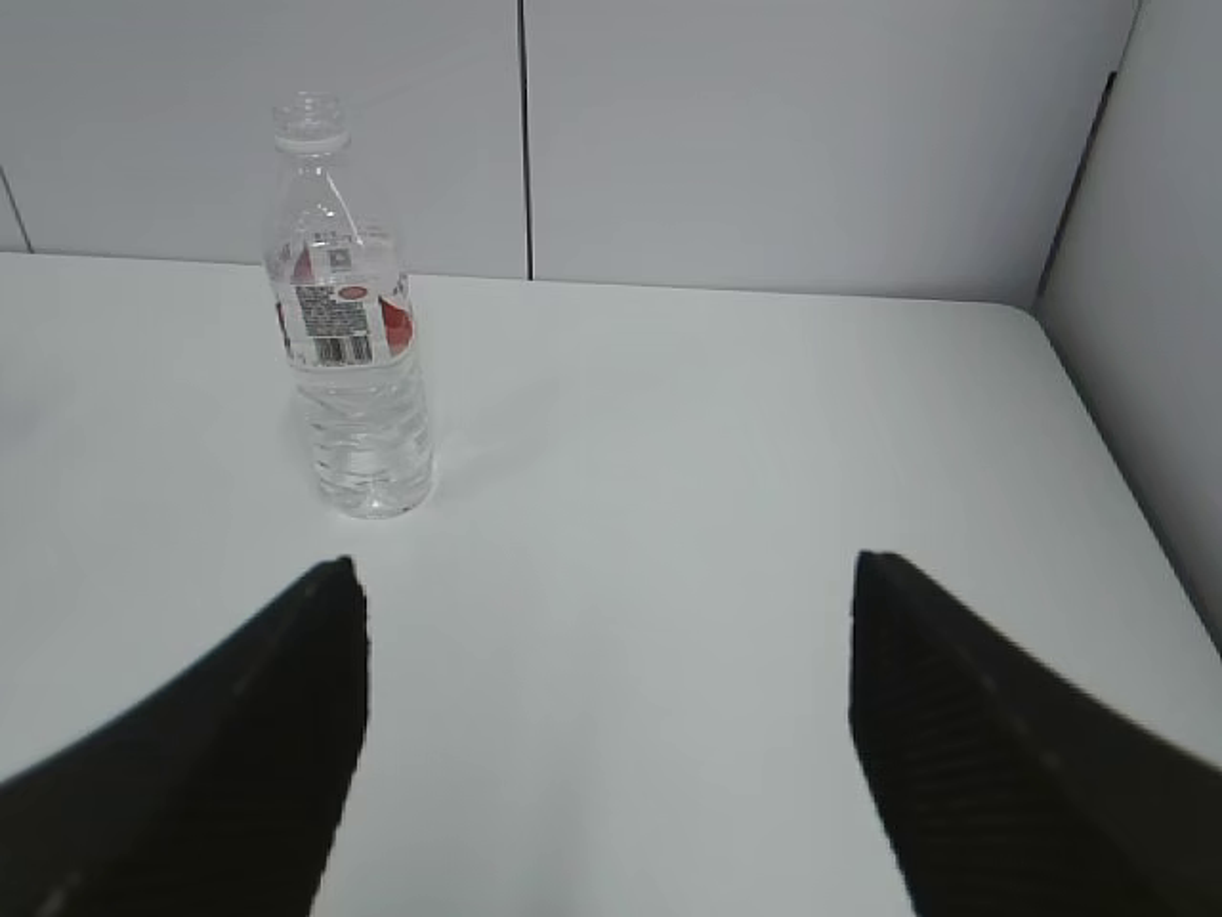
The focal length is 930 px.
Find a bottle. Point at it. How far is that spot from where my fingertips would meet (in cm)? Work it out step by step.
Where the fingertips would meet: pixel (606, 620), depth ≈ 12.1 cm
Bottle: pixel (337, 276), depth ≈ 43.3 cm
Ahead = object depth - fingertip depth = 43.3 - 12.1 = 31.2 cm
Right of the fingertips ≈ -12.7 cm
Down from the fingertips ≈ -9.3 cm
Total distance = √(ahead² + right² + down²) = √(31.2² + (-12.7)² + (-9.3)²) = 34.9 cm
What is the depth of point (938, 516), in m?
0.532
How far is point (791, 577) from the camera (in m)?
0.492
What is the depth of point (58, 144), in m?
0.671
